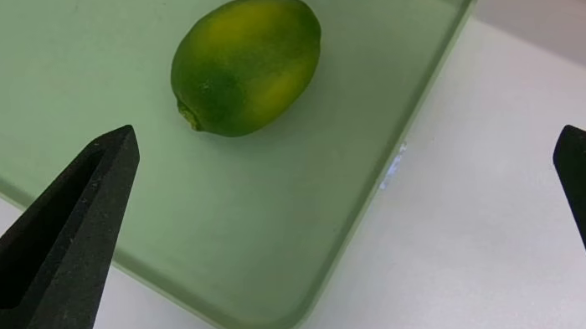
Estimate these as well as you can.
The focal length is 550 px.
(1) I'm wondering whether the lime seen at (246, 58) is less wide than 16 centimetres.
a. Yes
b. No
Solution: a
